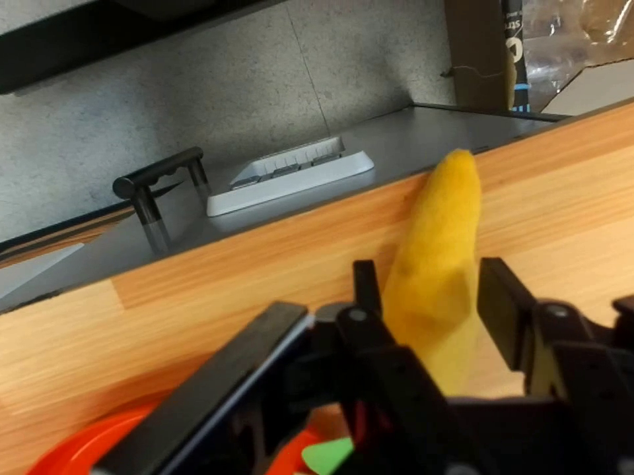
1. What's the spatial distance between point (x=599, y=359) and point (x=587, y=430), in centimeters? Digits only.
2.4
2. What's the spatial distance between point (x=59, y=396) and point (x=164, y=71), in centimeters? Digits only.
60.5
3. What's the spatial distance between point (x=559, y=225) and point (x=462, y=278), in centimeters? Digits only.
5.9
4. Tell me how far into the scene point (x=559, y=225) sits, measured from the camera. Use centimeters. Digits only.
19.6
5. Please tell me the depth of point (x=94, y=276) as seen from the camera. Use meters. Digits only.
0.223
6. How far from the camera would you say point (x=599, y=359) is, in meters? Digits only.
0.091
